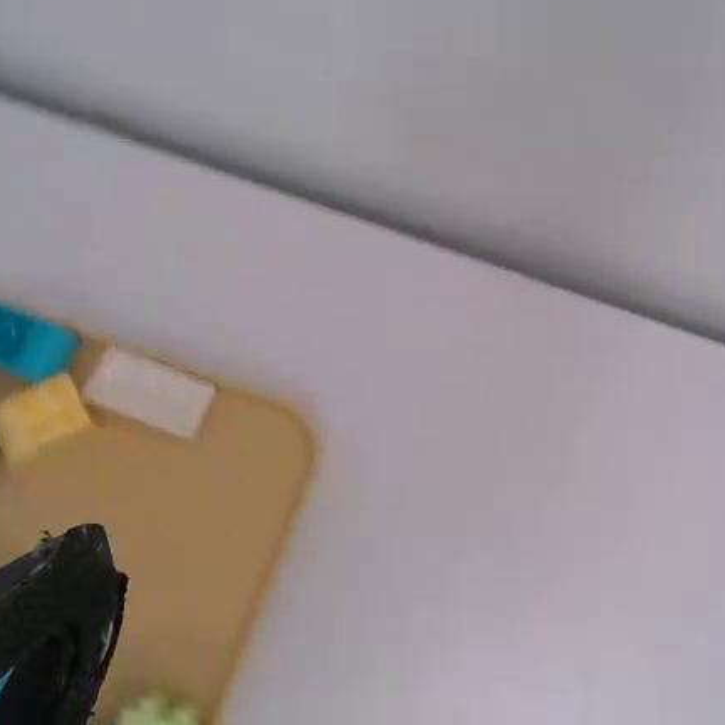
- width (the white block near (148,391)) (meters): 0.03
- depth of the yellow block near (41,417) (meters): 0.34
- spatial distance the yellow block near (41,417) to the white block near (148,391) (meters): 0.05
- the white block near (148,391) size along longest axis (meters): 0.07
